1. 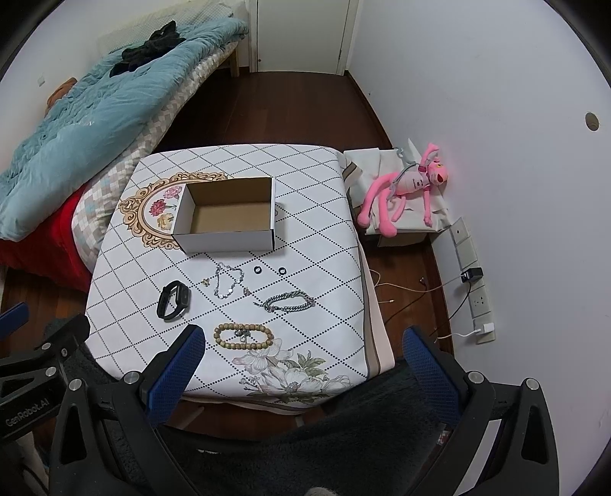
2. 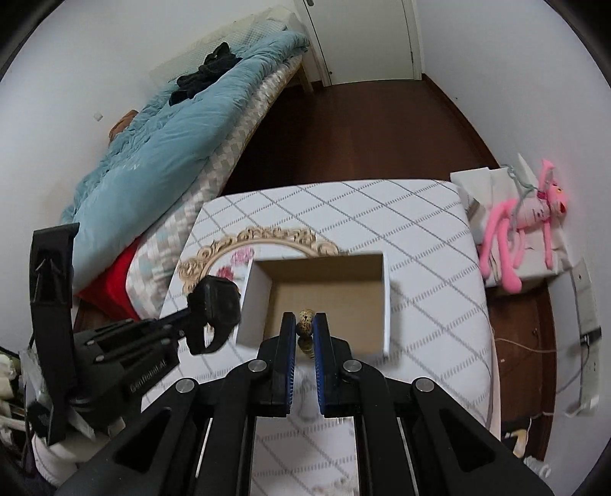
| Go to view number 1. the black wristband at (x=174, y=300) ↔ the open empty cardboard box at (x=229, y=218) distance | 197 mm. |
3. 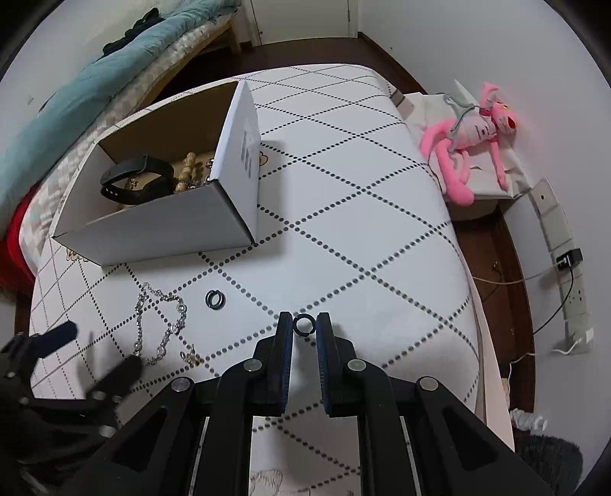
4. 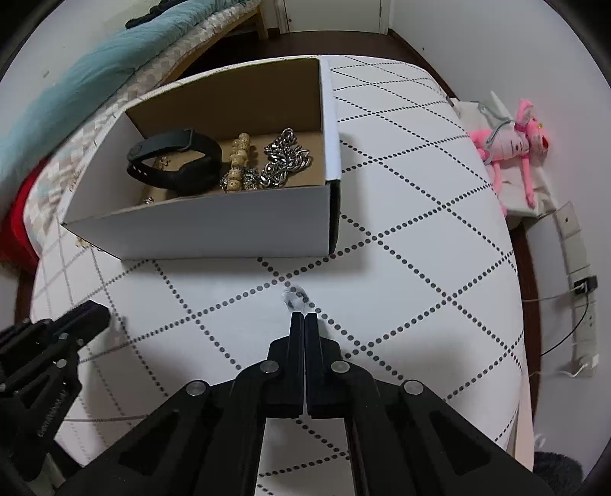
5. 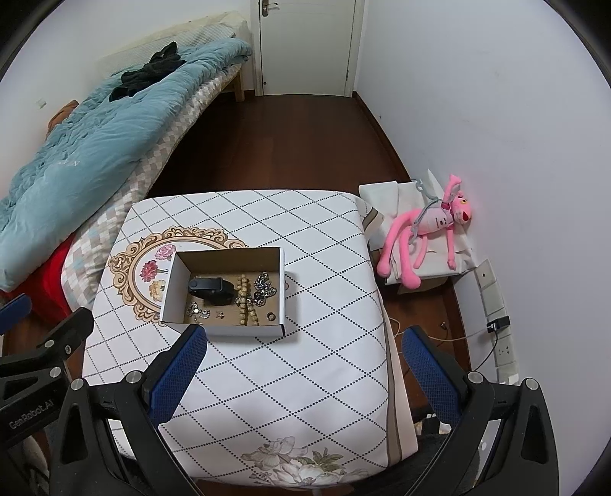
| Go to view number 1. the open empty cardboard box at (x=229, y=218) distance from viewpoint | 459 mm. |
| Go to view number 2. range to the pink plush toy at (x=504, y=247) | 477 mm. |
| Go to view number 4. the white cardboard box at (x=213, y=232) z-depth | 113 mm. |
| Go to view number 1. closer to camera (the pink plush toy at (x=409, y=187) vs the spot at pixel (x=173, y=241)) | The spot at pixel (x=173, y=241). |
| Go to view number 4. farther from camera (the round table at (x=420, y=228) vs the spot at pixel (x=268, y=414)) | The round table at (x=420, y=228). |
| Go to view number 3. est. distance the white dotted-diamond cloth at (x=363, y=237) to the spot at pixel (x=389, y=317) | 58 mm. |
